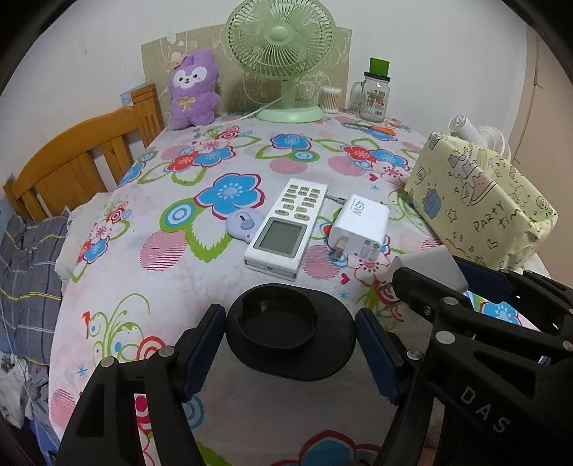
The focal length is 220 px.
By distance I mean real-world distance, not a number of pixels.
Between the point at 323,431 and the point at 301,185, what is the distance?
0.225 m

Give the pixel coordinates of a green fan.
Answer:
(282, 53)

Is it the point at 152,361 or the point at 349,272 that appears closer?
the point at 152,361

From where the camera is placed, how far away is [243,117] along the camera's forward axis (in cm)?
46.2

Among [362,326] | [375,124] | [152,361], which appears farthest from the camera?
[375,124]

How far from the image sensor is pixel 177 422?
0.041 meters

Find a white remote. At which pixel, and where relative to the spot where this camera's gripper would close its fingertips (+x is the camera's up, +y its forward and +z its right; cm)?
[287,226], offset (5.6, 5.9, -0.1)

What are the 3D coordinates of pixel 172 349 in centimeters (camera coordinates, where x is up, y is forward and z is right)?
(-3.9, 7.2, -4.6)

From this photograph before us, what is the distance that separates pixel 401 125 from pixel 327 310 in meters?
0.635

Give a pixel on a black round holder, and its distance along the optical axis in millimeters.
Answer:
(290,338), 105 millimeters

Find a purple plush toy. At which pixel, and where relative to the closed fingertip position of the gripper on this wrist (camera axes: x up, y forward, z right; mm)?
(192, 93), offset (408, 258, -229)

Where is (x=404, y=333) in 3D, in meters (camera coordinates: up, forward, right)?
(-0.064, 0.144, 0.088)

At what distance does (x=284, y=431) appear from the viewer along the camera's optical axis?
10.2 centimetres

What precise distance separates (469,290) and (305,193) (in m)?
0.174

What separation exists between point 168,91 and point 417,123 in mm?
854

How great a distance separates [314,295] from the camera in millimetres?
125

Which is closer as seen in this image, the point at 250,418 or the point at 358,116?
the point at 250,418

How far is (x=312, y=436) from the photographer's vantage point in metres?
0.100

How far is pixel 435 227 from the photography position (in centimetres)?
20.8

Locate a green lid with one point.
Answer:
[379,67]

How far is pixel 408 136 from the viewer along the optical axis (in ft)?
1.462

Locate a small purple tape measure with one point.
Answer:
(245,223)

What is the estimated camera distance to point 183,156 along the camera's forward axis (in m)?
0.334
